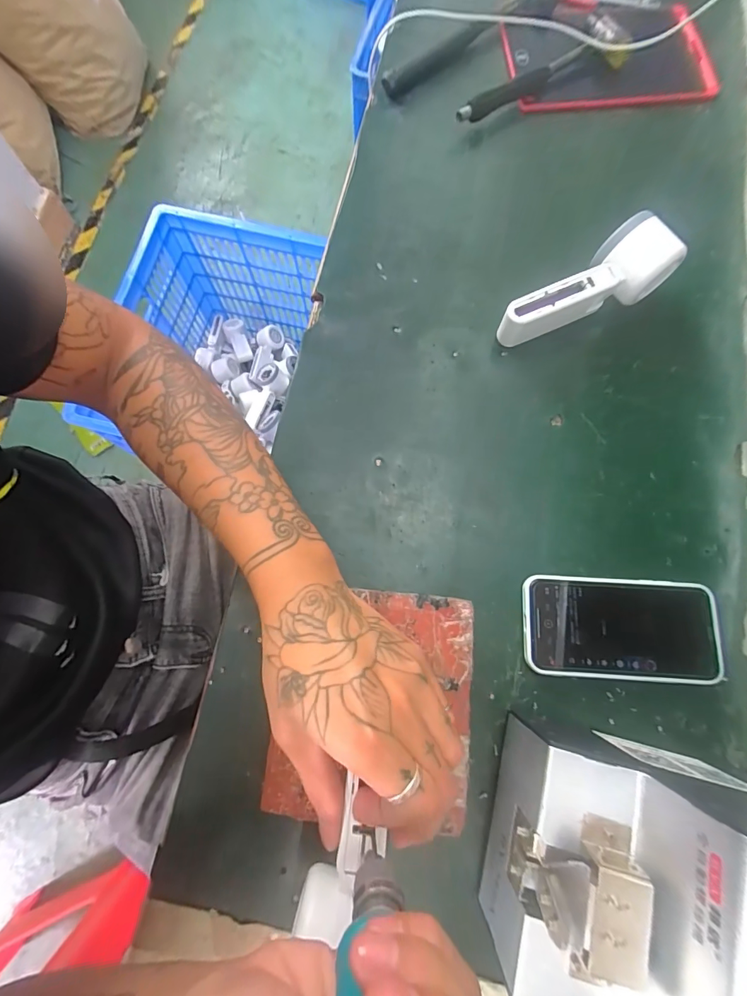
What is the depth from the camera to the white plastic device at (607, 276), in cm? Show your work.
Edge pixels: (504, 347), (671, 230)
Real size across the line of sight ≈ 18.2 cm
Size in the image = sqrt((671 - 504)^2 + (347 - 230)^2) = 204 px
Focal length ≈ 410 px
Distance from the camera = focal length * real size / size in the image = 410 * 18.2 / 204 = 36.6 cm
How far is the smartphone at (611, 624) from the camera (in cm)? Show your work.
Edge pixels: (522, 624), (720, 635)
Real size across the line of sight ≈ 15.3 cm
Size in the image = sqrt((720 - 522)^2 + (635 - 624)^2) = 198 px
Distance from the camera = focal length * real size / size in the image = 410 * 15.3 / 198 = 31.7 cm
